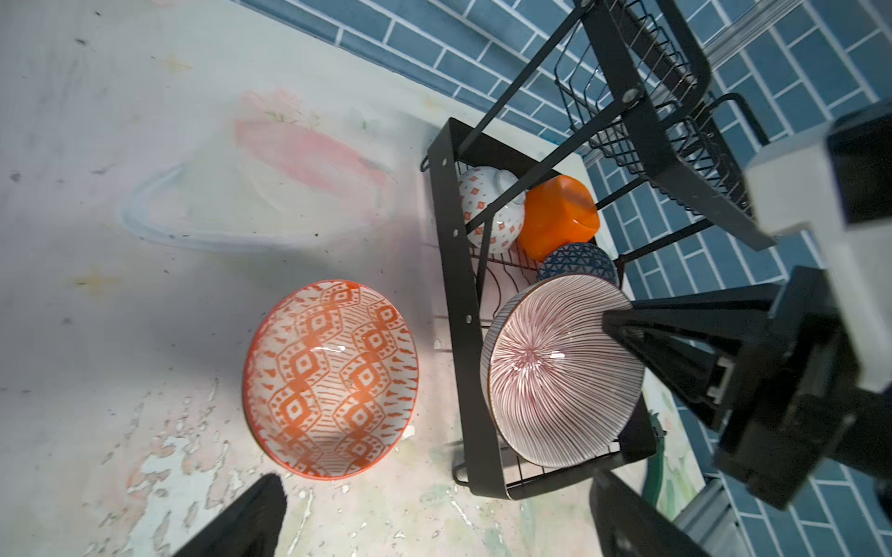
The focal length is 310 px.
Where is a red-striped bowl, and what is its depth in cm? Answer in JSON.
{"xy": [562, 379], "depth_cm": 23.5}
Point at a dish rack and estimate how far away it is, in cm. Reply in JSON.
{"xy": [639, 107], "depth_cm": 20.3}
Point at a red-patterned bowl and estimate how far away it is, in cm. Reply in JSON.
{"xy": [330, 393], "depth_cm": 24.2}
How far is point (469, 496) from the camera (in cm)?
32.3
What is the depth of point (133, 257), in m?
0.240
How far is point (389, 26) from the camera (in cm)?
45.8
